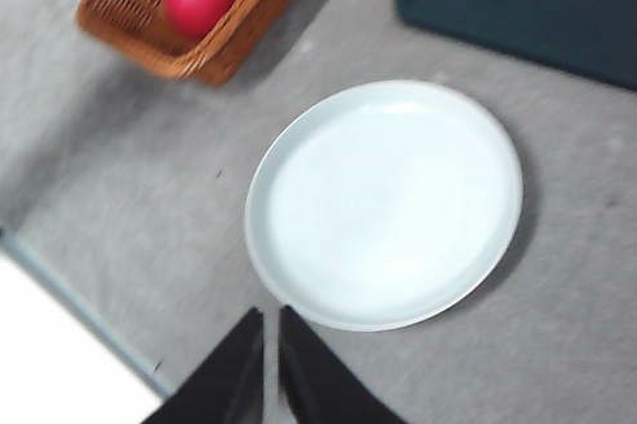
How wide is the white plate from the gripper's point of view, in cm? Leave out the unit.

18.4

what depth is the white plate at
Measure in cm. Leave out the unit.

40.5

